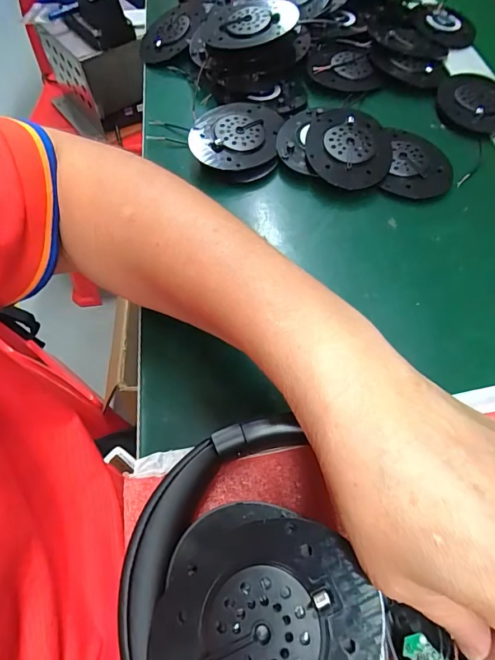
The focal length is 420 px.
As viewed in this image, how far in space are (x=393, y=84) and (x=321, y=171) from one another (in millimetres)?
146

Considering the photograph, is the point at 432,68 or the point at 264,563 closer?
the point at 264,563

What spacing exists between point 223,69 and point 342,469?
14.89 inches

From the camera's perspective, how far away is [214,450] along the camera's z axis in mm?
203

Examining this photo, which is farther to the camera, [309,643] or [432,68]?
[432,68]

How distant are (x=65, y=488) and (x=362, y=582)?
0.198m

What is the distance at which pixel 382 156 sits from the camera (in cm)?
32.1

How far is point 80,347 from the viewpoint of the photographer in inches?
45.92

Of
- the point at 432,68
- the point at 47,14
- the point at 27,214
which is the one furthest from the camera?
the point at 47,14

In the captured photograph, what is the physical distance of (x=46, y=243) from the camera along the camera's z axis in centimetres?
21.7

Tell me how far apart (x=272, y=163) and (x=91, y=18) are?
0.534 metres

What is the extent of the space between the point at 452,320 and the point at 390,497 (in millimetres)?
178

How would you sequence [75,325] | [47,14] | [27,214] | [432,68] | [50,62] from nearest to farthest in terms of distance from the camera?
[27,214], [432,68], [47,14], [50,62], [75,325]

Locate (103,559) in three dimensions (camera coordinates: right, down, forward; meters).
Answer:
(-0.095, 0.152, 0.287)

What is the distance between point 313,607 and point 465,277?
0.224 m

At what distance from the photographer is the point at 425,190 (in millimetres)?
315

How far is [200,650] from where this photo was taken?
0.157 metres

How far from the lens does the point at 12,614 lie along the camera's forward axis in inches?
8.33

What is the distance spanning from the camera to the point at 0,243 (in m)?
0.187

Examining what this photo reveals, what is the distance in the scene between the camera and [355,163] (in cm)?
31.9

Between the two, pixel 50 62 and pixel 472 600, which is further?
pixel 50 62

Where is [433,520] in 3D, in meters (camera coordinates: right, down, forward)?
(0.054, 0.055, 0.122)

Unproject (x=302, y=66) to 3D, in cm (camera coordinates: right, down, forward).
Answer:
(5.1, -24.6, 37.9)
